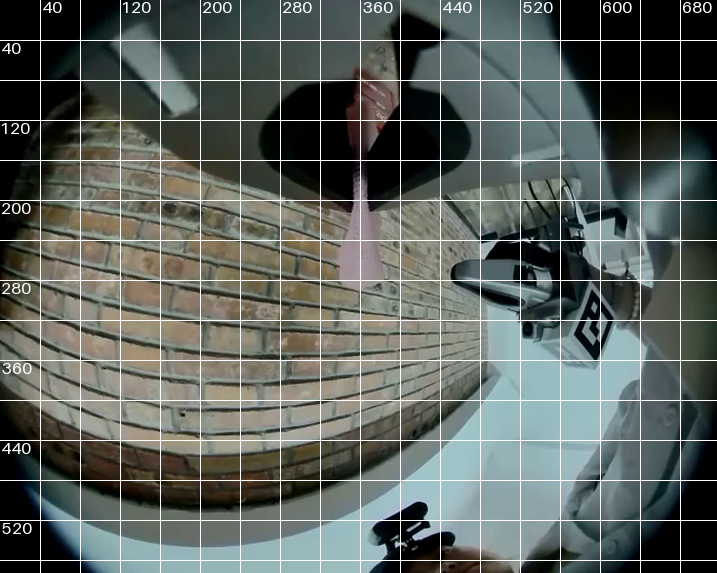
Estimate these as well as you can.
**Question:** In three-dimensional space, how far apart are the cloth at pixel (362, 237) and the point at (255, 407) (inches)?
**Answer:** about 15.6 inches

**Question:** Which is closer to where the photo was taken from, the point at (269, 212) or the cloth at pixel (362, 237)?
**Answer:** the cloth at pixel (362, 237)

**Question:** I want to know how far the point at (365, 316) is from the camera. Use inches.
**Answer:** about 19.3 inches

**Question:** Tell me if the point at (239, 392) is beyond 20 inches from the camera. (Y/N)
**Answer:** N

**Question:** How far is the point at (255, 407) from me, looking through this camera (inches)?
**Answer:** about 11.1 inches

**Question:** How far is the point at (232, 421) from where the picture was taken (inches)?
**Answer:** about 9.7 inches

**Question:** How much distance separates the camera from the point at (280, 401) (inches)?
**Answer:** about 12.4 inches

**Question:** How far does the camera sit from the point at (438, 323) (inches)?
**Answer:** about 29.8 inches

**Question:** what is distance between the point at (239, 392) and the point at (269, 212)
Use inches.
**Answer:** about 15.8 inches

